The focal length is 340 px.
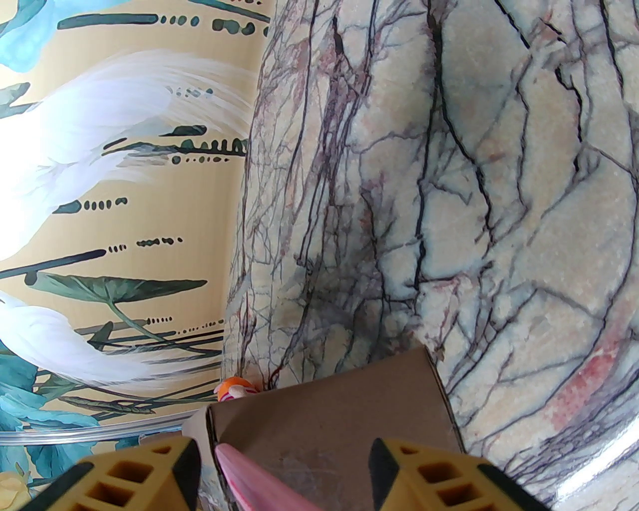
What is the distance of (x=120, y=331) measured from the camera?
0.617 m

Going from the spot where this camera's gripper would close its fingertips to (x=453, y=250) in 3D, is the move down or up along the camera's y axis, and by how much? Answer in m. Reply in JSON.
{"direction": "up", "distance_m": 0.054}

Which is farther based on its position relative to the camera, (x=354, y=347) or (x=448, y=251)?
(x=354, y=347)

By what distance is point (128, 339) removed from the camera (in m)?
0.639

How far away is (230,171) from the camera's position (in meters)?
0.532

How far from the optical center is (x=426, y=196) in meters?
0.217

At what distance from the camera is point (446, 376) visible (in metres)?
0.212

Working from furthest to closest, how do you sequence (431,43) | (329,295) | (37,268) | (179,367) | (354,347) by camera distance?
1. (179,367)
2. (37,268)
3. (329,295)
4. (354,347)
5. (431,43)

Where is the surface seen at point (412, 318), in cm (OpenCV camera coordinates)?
(9.5, 4.6, 24.0)

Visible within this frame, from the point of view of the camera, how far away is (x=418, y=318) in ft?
0.773

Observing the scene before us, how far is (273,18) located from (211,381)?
0.840 m

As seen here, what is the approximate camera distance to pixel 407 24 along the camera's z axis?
0.193 m

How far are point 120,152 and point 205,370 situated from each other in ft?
1.916

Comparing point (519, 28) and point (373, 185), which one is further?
point (373, 185)

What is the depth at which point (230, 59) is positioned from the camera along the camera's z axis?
0.416 meters

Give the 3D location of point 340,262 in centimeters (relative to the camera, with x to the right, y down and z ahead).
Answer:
(5.0, 0.4, 31.5)

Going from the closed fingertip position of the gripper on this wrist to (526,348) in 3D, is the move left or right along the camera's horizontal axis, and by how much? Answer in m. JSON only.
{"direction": "right", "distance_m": 0.140}

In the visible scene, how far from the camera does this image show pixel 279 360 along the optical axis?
462 millimetres

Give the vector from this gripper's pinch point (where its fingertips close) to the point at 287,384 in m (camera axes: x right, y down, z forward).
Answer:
(-0.003, 0.128, 0.360)

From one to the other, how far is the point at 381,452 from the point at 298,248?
311mm

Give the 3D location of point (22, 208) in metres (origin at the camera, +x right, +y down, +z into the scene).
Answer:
(-0.414, -0.079, 0.387)

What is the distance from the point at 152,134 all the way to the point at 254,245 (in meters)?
0.227

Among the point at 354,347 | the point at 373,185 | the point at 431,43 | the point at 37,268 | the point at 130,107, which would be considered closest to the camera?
the point at 431,43

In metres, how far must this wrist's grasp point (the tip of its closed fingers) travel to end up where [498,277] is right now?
0.154

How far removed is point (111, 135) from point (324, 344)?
40.0 centimetres

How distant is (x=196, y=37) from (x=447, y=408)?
514mm

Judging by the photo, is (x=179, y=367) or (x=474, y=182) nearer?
(x=474, y=182)
